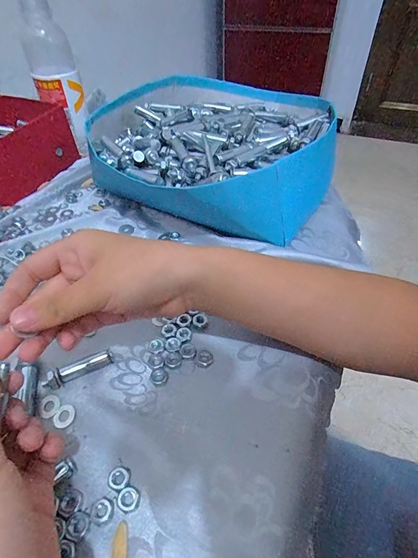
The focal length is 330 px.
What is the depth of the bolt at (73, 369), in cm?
26.7
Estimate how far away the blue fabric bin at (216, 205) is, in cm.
43.9
